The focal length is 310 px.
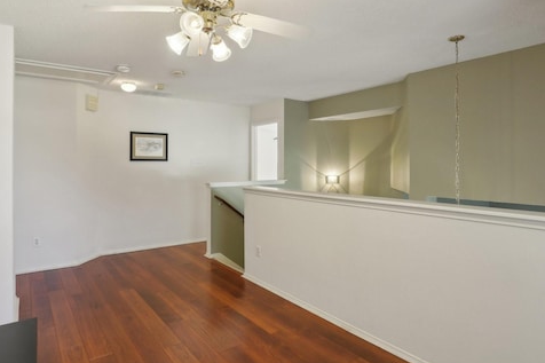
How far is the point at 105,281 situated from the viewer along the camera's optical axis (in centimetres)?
350

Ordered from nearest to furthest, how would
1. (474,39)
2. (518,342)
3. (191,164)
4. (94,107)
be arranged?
(518,342) → (474,39) → (94,107) → (191,164)

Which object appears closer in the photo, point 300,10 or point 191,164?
point 300,10

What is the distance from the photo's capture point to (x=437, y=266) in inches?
83.3

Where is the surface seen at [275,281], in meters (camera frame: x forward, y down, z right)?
(3.36, 1.04, 0.01)

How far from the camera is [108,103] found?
4.30m

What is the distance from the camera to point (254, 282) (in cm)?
361

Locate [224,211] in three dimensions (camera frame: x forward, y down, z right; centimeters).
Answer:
(459, 43, -72)

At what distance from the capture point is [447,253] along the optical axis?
2066 millimetres

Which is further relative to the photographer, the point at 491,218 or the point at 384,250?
the point at 384,250

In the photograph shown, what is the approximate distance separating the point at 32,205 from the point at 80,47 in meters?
2.18

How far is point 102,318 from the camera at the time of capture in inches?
106

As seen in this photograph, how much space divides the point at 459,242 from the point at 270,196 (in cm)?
180

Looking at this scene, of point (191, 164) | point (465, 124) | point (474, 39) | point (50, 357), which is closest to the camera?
point (50, 357)

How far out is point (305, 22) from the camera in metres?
2.26

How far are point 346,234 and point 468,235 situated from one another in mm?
884

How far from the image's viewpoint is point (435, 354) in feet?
7.09

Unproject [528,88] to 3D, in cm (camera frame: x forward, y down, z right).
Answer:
(293, -86, 232)

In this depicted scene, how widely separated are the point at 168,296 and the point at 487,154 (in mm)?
3500

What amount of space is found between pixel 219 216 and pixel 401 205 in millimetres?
2897

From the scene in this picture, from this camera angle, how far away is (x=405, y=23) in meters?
2.33

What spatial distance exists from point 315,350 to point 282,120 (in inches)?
141
